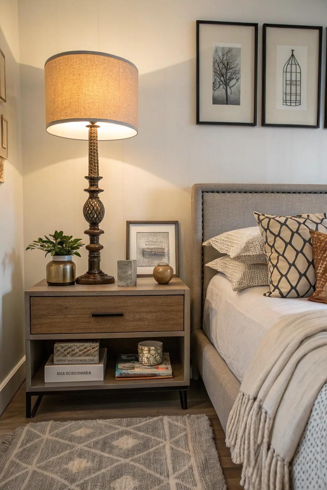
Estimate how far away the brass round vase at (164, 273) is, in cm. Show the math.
Edges: (163, 262), (163, 284)
Real size ≈ 11.4 cm
Apparent size = 284 - 262 = 22 px
Focal length ≈ 370 px
Depth = focal length * real size / apparent size = 370 * 11.4 / 22 = 191.7 cm
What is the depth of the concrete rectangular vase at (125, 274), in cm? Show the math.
Edges: (127, 259), (127, 286)
Real size ≈ 13.7 cm
Apparent size = 286 - 259 = 27 px
Depth = focal length * real size / apparent size = 370 * 13.7 / 27 = 187.7 cm
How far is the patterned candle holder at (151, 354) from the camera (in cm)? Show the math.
Edges: (137, 352), (162, 352)
Real size ≈ 12.8 cm
Apparent size = 162 - 137 = 25 px
Depth = focal length * real size / apparent size = 370 * 12.8 / 25 = 189.4 cm
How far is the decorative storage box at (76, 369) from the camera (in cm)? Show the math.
Edges: (44, 367), (106, 364)
Real size ≈ 30.1 cm
Apparent size = sqrt((106 - 44)^2 + (367 - 364)^2) = 62 px
Depth = focal length * real size / apparent size = 370 * 30.1 / 62 = 179.6 cm
